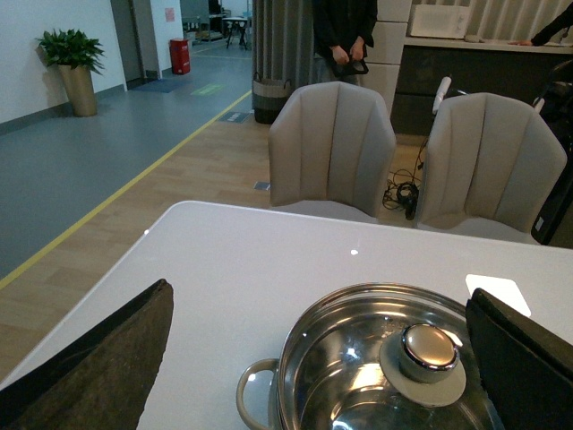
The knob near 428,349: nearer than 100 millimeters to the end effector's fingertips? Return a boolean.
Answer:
False
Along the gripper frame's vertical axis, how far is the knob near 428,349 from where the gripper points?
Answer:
156 millimeters down
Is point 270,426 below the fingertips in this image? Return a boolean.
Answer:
True
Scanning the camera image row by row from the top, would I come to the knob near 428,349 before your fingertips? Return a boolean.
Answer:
False
